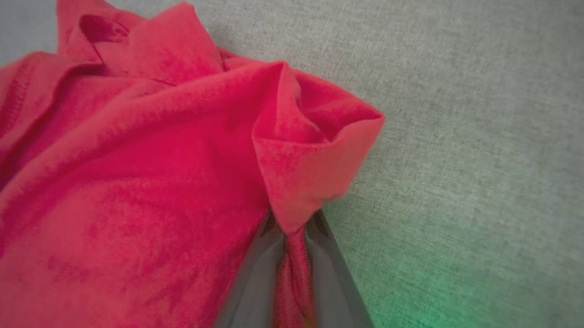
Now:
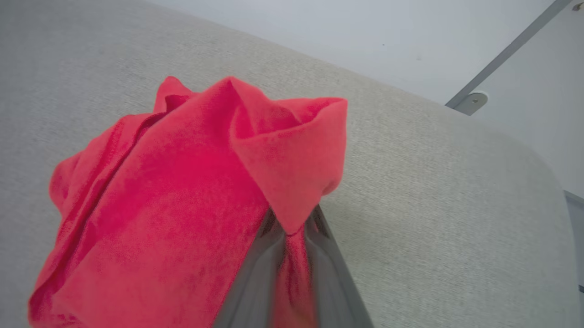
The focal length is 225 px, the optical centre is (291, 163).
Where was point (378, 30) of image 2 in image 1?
out of view
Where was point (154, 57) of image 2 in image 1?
out of view
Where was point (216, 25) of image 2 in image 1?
out of view
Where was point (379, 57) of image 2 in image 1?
out of view
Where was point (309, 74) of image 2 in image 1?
out of view
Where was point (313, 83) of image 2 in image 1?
out of view
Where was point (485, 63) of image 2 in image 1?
out of view
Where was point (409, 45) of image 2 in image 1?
out of view
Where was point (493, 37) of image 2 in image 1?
out of view
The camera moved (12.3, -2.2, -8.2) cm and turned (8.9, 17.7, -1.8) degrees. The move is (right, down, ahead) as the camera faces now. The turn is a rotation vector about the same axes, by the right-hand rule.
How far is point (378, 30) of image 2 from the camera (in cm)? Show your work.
Match in image 1: out of view, so can't triangulate
Depth ≈ 36.0 cm
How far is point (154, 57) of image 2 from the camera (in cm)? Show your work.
Match in image 1: out of view, so can't triangulate
Depth ≈ 24.6 cm
